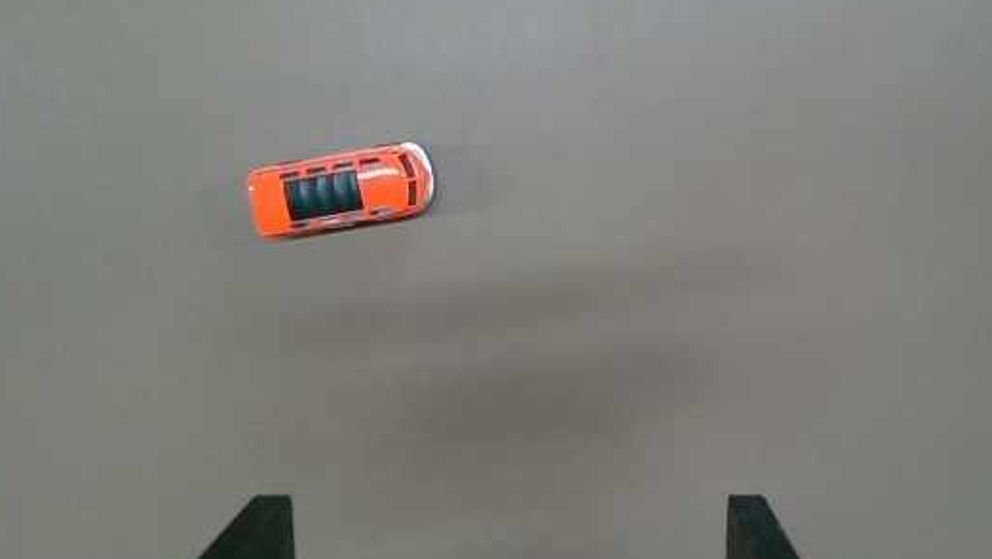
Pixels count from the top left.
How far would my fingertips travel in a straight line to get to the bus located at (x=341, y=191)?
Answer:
Close to 37.2 centimeters.
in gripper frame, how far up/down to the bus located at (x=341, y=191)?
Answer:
The gripper should go 5.8 centimeters up.
